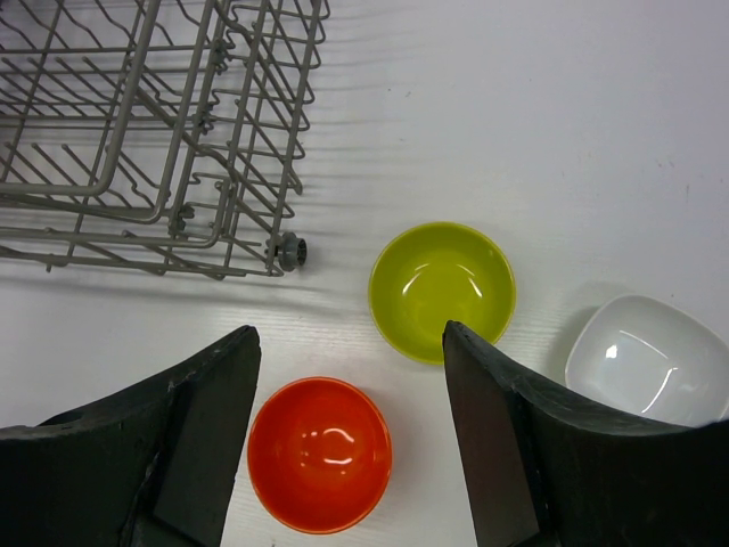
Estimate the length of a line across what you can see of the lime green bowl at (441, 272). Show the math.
True size ≈ 11.4 cm
Opposite edges: (372, 317), (508, 263)
Size in pixels = sqrt((508 - 372)^2 + (317 - 263)^2) = 146 px
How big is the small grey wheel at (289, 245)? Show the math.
True size ≈ 3.1 cm
Opposite edges: (286, 232), (296, 266)
Size in pixels = sqrt((296 - 286)^2 + (266 - 232)^2) = 35 px
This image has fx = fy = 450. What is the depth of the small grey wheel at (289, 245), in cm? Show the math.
Depth = focal length * true size / size in pixels = 450 * 3.1 / 35 = 39.9 cm
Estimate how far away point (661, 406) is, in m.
0.339
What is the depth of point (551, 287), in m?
0.382
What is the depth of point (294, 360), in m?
0.408
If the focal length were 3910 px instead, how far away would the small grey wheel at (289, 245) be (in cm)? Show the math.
Depth = focal length * true size / size in pixels = 3910 * 3.1 / 35 = 346.3 cm
